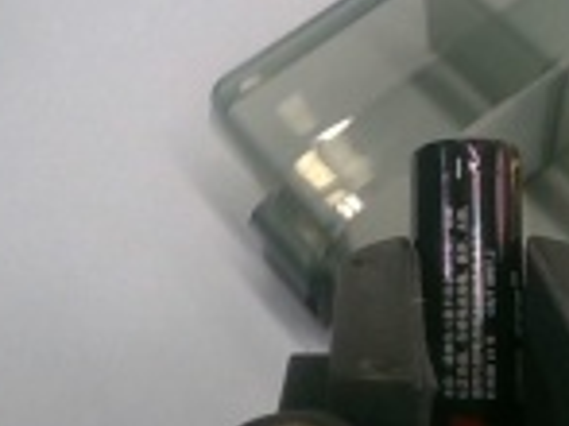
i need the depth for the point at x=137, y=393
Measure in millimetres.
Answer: Depth: 215 mm.
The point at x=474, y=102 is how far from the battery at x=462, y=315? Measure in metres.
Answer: Estimated: 0.143 m.
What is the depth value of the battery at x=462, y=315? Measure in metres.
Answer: Roughly 0.099 m from the viewpoint.
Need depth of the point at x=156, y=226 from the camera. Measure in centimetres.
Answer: Around 23.7 cm.
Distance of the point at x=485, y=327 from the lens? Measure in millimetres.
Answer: Roughly 99 mm.
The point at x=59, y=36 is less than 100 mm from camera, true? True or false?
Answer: false
